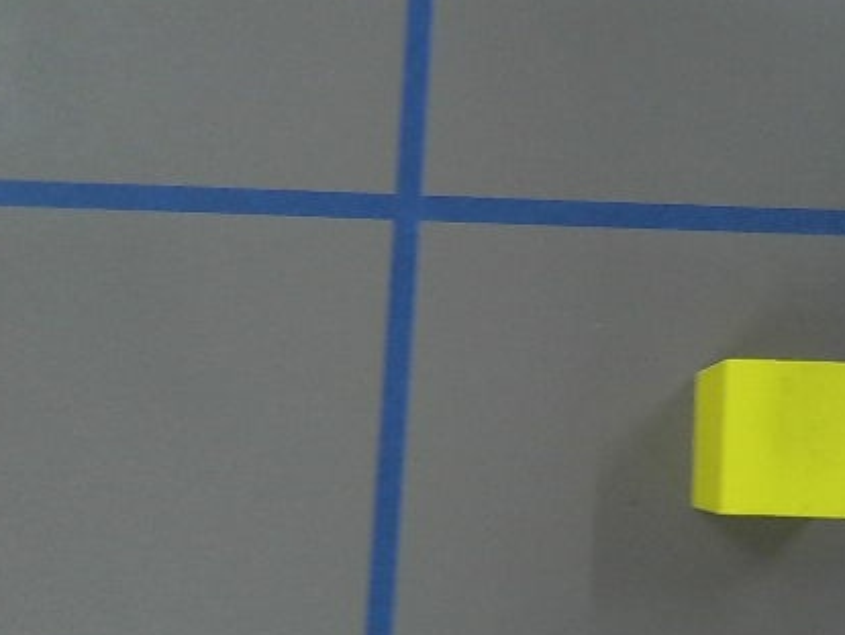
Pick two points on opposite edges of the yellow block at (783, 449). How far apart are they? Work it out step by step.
Actual size: about 5.0 cm
Edges: (782, 516), (786, 363)
Size in the image = sqrt((786 - 782)^2 + (516 - 363)^2) = 153 px
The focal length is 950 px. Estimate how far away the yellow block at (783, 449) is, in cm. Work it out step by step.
Depth = focal length * actual size / size in the image = 950 * 5.0 / 153 = 31.0 cm
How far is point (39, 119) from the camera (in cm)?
35.7
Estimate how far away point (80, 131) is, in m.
0.357
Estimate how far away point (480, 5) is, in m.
0.367
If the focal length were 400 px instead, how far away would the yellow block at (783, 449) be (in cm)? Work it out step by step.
Depth = focal length * actual size / size in the image = 400 * 5.0 / 153 = 13.1 cm
